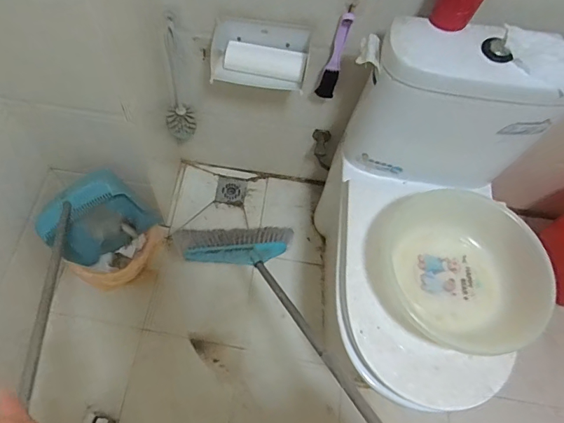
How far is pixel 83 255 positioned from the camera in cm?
106.6

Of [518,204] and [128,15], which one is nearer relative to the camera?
[128,15]

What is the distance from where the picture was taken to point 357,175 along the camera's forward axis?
40.99 inches

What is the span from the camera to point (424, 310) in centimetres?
84.8

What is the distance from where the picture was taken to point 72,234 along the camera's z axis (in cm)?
105.7

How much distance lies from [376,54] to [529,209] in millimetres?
1017

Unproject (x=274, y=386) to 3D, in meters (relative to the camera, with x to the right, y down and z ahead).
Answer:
(-0.026, 0.514, 1.207)

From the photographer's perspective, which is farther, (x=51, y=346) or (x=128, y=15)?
(x=51, y=346)

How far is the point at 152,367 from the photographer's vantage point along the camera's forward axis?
1172mm

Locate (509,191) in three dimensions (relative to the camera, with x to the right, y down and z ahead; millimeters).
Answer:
(873, -79, 1708)

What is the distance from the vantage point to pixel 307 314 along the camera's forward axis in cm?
133.9

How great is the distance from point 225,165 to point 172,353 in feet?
2.177

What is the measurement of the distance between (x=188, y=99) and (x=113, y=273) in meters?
0.534

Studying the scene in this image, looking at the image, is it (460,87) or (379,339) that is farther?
(379,339)

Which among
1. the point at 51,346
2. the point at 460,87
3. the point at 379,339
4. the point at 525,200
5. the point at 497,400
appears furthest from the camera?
the point at 525,200

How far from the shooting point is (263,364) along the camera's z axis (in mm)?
1227

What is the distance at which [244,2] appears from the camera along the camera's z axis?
859 mm

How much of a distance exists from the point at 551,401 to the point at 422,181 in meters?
0.900

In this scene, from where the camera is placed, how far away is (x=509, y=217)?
86.3cm

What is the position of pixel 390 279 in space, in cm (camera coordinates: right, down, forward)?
(20.5, 13.2, 82.0)

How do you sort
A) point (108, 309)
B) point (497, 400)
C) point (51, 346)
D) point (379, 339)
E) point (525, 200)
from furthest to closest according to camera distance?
point (525, 200) > point (497, 400) > point (108, 309) > point (51, 346) > point (379, 339)

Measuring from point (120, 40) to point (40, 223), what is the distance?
0.488 metres

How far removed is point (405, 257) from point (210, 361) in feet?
2.208
